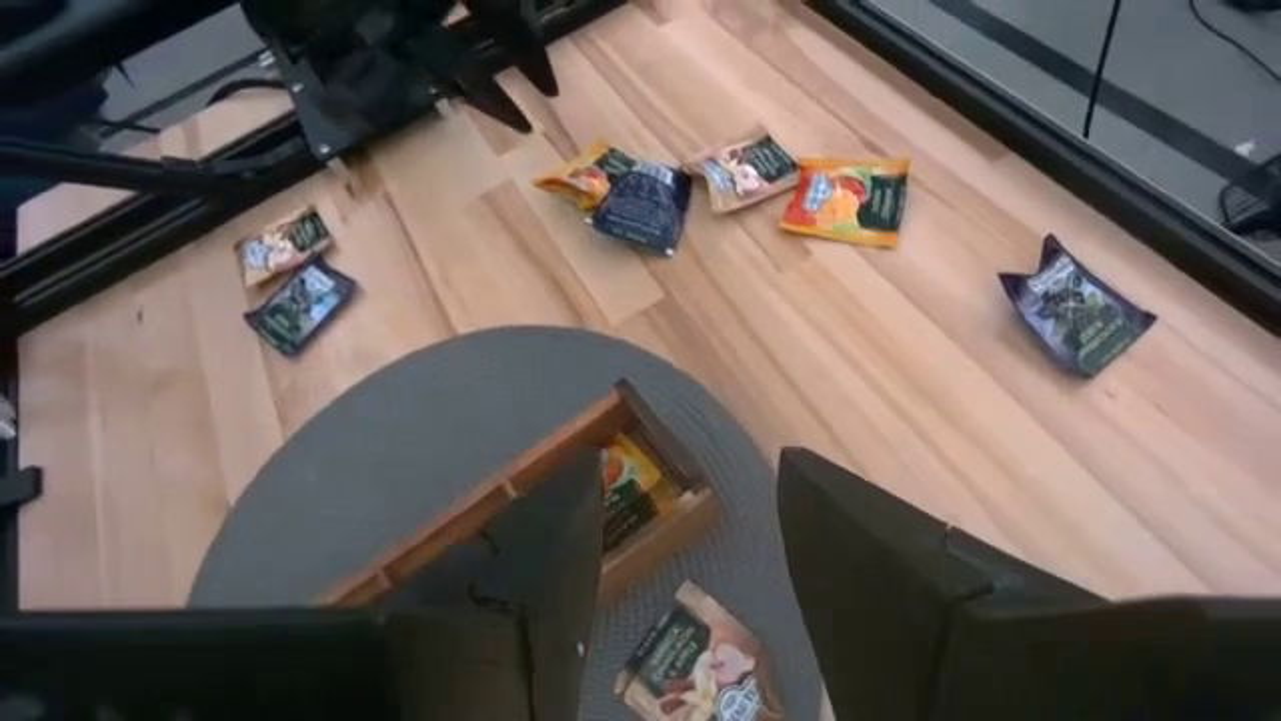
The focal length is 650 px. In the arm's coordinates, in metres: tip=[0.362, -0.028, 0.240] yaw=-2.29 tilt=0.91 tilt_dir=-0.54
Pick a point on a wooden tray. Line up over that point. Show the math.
Wooden tray: pixel (621, 413)
Where the gripper would land: (766, 653)
Offset right in the image ≈ -0.064 m
Offset up in the image ≈ 0.117 m
Image right, in the arm's axes = (cos(yaw), sin(yaw)) = (cos(-2.29), sin(-2.29)) = (-0.659, -0.752)
Image up, in the arm's axes = (-sin(yaw), cos(yaw)) = (0.752, -0.659)
Move = offset right * image right + offset up * image up = -0.064 * (-0.659, -0.752) + 0.117 * (0.752, -0.659) = (0.130, -0.029) m
Goal = tip + move = (0.362, -0.028) + (0.130, -0.029) = (0.492, -0.057) m
Length of the move = sqrt(0.130^2 + (-0.029)^2) = 0.133 m
Already lined up (within 0.02 m)? 0.133 >= 0.02, so no
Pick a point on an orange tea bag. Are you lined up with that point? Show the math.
Orange tea bag: pixel (851, 191)
Where the gripper would land: (766, 653)
Offset right in the image ≈ 0.085 m
Offset up in the image ≈ 0.286 m
Image right, in the arm's axes = (cos(yaw), sin(yaw)) = (cos(-2.29), sin(-2.29)) = (-0.659, -0.752)
Image up, in the arm's axes = (-sin(yaw), cos(yaw)) = (0.752, -0.659)
Move = offset right * image right + offset up * image up = 0.085 * (-0.659, -0.752) + 0.286 * (0.752, -0.659) = (0.159, -0.252) m
Goal = tip + move = (0.362, -0.028) + (0.159, -0.252) = (0.521, -0.280) m
Length of the move = sqrt(0.159^2 + (-0.252)^2) = 0.298 m
Lined up (within 0.02 m)? 0.298 >= 0.02, so no
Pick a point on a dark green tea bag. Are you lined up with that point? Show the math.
Dark green tea bag: pixel (1087, 323)
Where the gripper would land: (766, 653)
Offset right in the image ≈ 0.195 m
Offset up in the image ≈ 0.166 m
Image right, in the arm's axes = (cos(yaw), sin(yaw)) = (cos(-2.29), sin(-2.29)) = (-0.659, -0.752)
Image up, in the arm's axes = (-sin(yaw), cos(yaw)) = (0.752, -0.659)
Move = offset right * image right + offset up * image up = 0.195 * (-0.659, -0.752) + 0.166 * (0.752, -0.659) = (-0.004, -0.256) m
Goal = tip + move = (0.362, -0.028) + (-0.004, -0.256) = (0.358, -0.284) m
Length of the move = sqrt((-0.004)^2 + (-0.256)^2) = 0.256 m
Lined up (within 0.02 m)? 0.256 >= 0.02, so no
